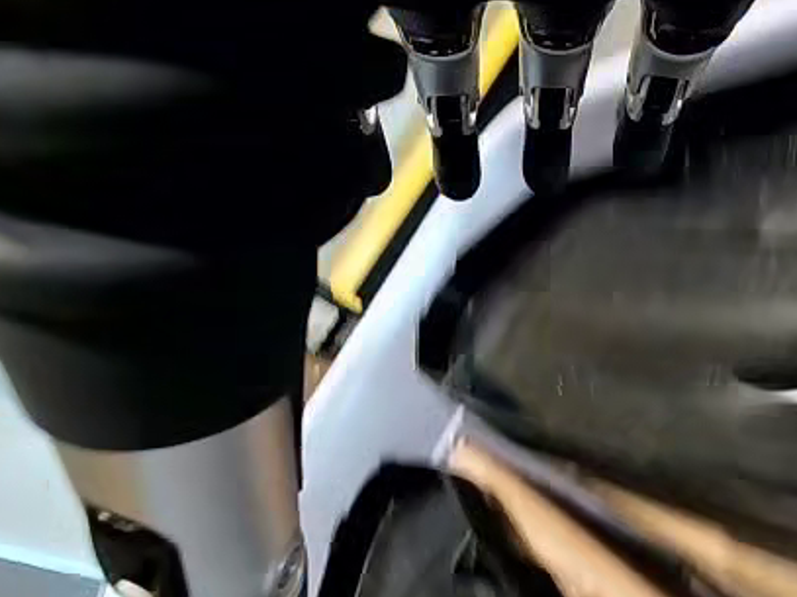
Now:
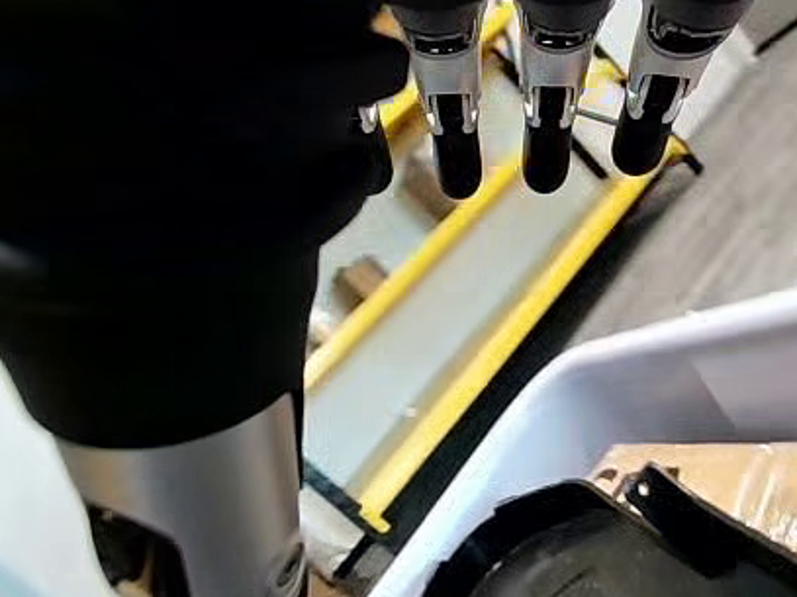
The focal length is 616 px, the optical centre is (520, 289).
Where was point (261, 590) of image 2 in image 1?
on the gripper
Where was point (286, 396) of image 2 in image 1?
on the gripper
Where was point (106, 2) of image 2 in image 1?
on the gripper
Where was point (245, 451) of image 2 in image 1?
on the gripper
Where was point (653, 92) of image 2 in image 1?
on the gripper
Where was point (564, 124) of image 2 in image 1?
on the gripper
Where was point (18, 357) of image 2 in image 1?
on the gripper
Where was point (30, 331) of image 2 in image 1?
on the gripper
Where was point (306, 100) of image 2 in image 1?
on the gripper
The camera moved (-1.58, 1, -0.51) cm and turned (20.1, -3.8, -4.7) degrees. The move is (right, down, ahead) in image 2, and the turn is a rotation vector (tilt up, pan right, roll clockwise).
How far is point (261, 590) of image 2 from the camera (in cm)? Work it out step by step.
Match in image 1: it moves with the camera, so can't triangulate
Depth by eye ≈ 8.5 cm
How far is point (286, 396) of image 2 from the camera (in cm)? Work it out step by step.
Match in image 1: it moves with the camera, so can't triangulate
Depth by eye ≈ 7.4 cm
